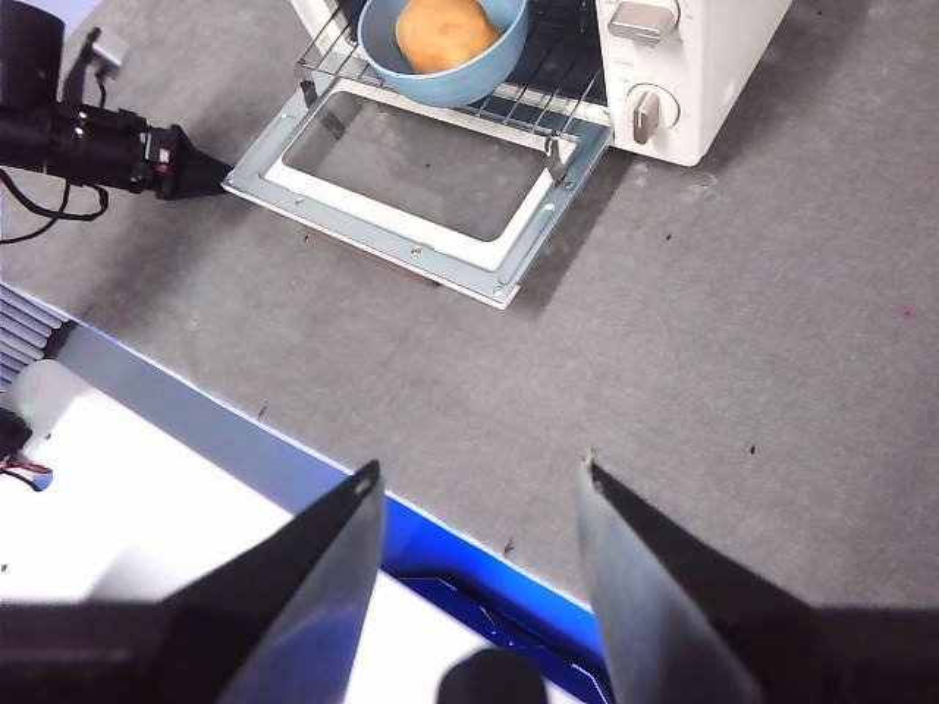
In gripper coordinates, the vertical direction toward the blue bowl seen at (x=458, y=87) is up.
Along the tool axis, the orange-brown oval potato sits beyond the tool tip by 14.3 in.
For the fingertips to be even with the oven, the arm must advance 12.4 in.
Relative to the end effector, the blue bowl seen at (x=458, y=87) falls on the left.
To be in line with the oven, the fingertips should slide 5.0 in right.
